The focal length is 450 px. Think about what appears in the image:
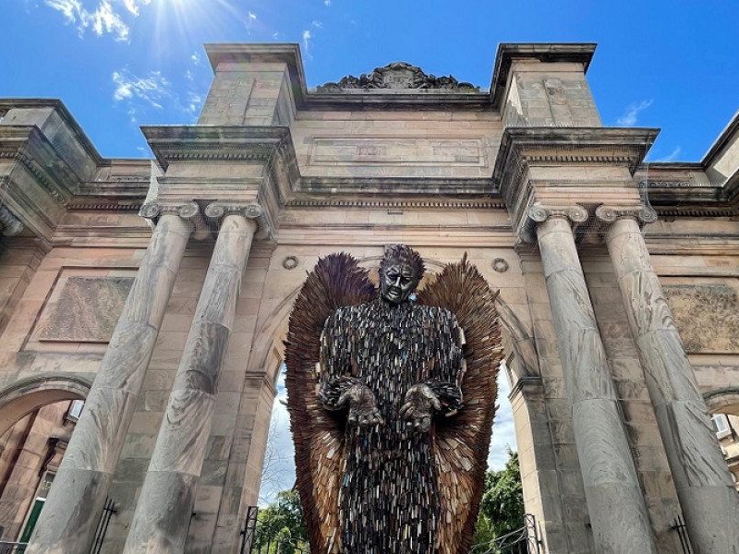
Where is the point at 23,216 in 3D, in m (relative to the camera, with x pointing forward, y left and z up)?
(9.17, 6.85, 1.20)

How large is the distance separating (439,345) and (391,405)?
0.68 meters

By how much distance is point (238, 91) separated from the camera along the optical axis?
995 cm

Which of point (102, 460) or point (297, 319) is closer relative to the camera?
point (297, 319)

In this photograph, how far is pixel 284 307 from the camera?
8331mm

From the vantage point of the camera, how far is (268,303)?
8427mm

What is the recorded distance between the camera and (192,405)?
235 inches

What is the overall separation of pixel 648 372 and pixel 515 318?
223 centimetres

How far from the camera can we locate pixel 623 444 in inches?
218

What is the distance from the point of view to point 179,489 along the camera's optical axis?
544cm

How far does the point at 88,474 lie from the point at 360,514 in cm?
415

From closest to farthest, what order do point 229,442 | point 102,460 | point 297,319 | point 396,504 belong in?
point 396,504
point 297,319
point 102,460
point 229,442

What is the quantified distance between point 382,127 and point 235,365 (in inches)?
266

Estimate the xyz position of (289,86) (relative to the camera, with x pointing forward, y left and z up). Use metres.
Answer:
(10.88, 1.91, 4.58)

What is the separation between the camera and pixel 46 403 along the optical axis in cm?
882

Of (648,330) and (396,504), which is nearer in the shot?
(396,504)

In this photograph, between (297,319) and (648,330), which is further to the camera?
(648,330)

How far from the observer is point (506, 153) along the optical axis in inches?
327

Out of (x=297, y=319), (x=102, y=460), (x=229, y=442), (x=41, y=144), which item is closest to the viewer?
(x=297, y=319)

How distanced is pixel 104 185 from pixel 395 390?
939cm

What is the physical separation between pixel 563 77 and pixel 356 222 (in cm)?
580

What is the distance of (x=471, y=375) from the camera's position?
3847mm

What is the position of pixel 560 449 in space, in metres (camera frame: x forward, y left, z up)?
(6.60, -2.84, -2.56)
